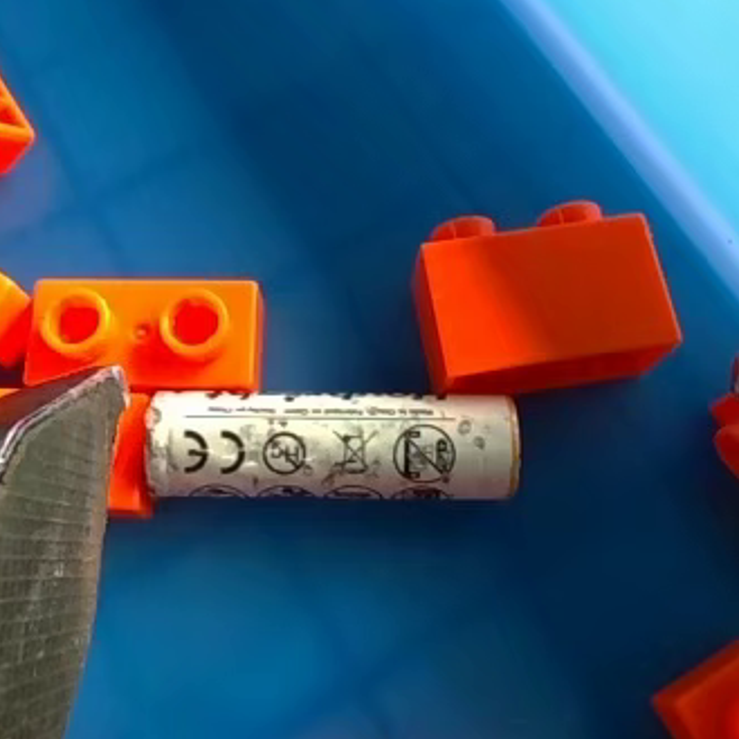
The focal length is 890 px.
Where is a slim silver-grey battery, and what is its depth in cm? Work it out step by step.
Position in the image: (216, 441)
Edges: (149, 444), (517, 448)
Size in the image = √((517 − 149)² + (448 − 444)²) = 368 px
True size ≈ 4.6 cm
Depth = focal length × true size / size in the image = 890 × 4.6 / 368 = 11.1 cm
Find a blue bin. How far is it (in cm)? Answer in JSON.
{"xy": [299, 23], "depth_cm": 14.3}
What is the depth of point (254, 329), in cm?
11.9
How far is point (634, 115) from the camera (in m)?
0.133
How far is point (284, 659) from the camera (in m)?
0.108
